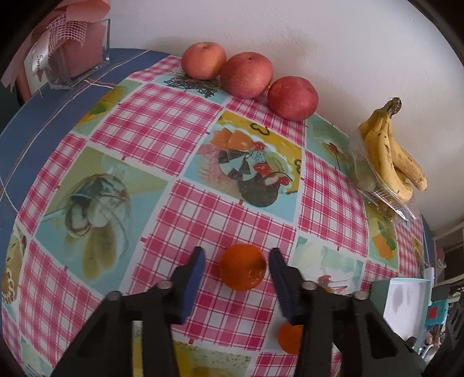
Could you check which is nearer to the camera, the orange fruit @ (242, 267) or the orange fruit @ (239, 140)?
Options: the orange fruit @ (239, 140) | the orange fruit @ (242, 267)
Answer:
the orange fruit @ (242, 267)
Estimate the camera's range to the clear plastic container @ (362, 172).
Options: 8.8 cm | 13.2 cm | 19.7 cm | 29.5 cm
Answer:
19.7 cm
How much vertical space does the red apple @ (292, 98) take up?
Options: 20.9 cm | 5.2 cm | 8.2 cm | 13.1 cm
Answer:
5.2 cm
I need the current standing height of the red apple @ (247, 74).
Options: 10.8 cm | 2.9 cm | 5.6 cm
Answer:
5.6 cm
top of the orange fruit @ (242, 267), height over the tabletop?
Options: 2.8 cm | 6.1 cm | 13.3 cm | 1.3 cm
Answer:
2.8 cm
